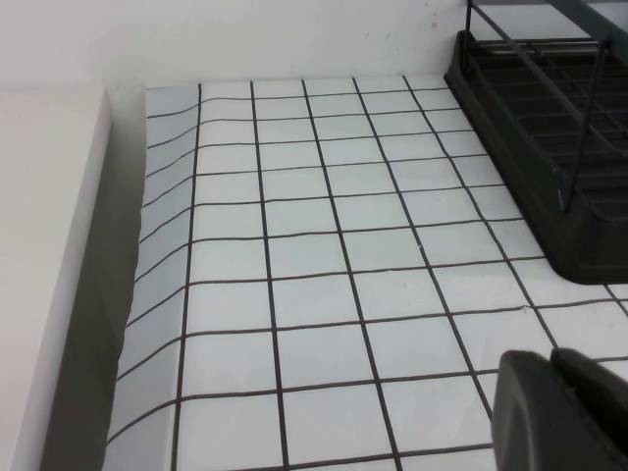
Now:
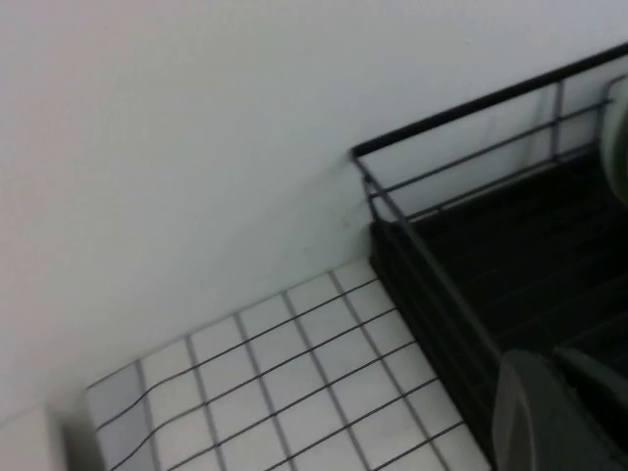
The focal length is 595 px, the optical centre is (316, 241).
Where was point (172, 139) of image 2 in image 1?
out of view
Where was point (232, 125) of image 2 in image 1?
out of view
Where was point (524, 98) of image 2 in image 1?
out of view
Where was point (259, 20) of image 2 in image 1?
out of view
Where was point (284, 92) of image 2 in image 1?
out of view
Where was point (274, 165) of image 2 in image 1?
out of view
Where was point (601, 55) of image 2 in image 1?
out of view
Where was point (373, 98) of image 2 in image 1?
out of view
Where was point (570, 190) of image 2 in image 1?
out of view
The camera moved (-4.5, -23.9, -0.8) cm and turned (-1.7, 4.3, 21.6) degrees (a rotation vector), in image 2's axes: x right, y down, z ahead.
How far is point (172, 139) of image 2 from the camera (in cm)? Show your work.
Match in image 1: out of view, so can't triangulate
Estimated depth ≈ 46.6 cm
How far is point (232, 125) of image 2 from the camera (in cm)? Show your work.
Match in image 1: out of view, so can't triangulate
Estimated depth ≈ 47.7 cm
